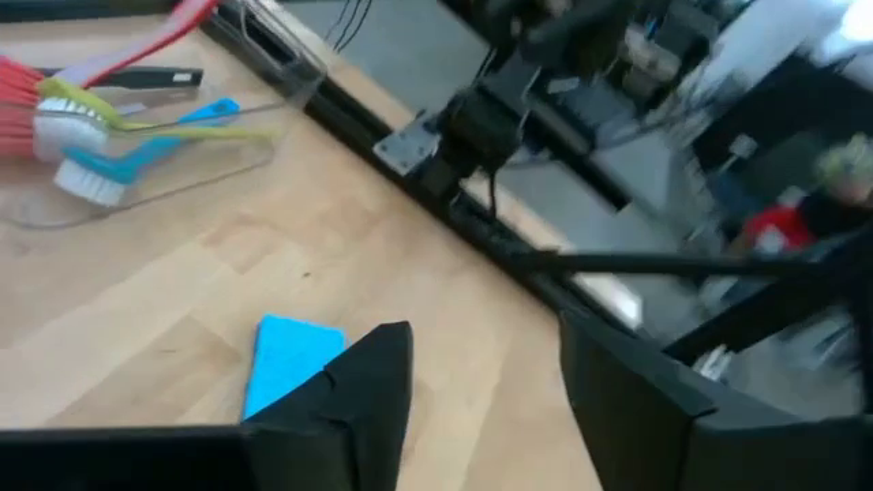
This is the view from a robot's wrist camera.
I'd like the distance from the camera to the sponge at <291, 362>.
about 30.4 cm
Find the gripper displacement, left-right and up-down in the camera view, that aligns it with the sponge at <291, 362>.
11.4 cm to the left, 12.1 cm down
